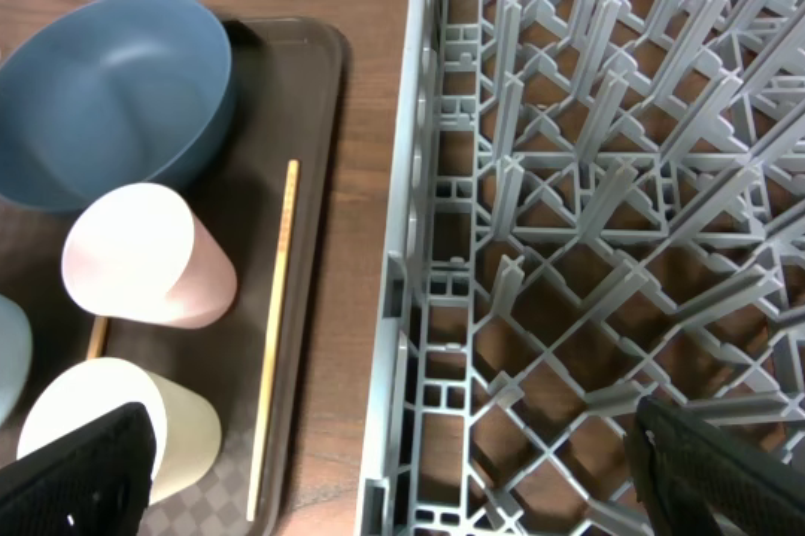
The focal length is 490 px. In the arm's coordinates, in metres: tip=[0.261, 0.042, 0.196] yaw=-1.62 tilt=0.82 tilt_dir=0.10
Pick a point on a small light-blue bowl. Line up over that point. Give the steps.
Small light-blue bowl: at (106, 106)
Where the gripper would land: (435, 453)
Offset right in the picture ≈ -0.266 m
Offset up in the picture ≈ 0.268 m
Picture right, in the arm's axes = (cos(yaw), sin(yaw)) = (cos(-1.62), sin(-1.62)) = (-0.049, -0.999)
Picture up, in the arm's axes = (-sin(yaw), cos(yaw)) = (0.999, -0.049)
Move = offset right * picture right + offset up * picture up = -0.266 * (-0.049, -0.999) + 0.268 * (0.999, -0.049) = (0.281, 0.253) m
New position = tip + move = (0.261, 0.042) + (0.281, 0.253) = (0.542, 0.295) m
Length of the move = sqrt(0.281^2 + 0.253^2) = 0.378 m
Already lined up (within 0.02 m)? 0.378 >= 0.02, so no
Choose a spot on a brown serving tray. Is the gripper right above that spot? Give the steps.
Brown serving tray: at (288, 49)
Where the gripper would land: (435, 453)
Offset right in the picture ≈ -0.112 m
Offset up in the picture ≈ 0.314 m
Picture right, in the arm's axes = (cos(yaw), sin(yaw)) = (cos(-1.62), sin(-1.62)) = (-0.049, -0.999)
Picture up, in the arm's axes = (-sin(yaw), cos(yaw)) = (0.999, -0.049)
Move = offset right * picture right + offset up * picture up = -0.112 * (-0.049, -0.999) + 0.314 * (0.999, -0.049) = (0.319, 0.097) m
New position = tip + move = (0.261, 0.042) + (0.319, 0.097) = (0.580, 0.139) m
Length of the move = sqrt(0.319^2 + 0.097^2) = 0.333 m
Lined up (within 0.02 m)? 0.333 >= 0.02, so no
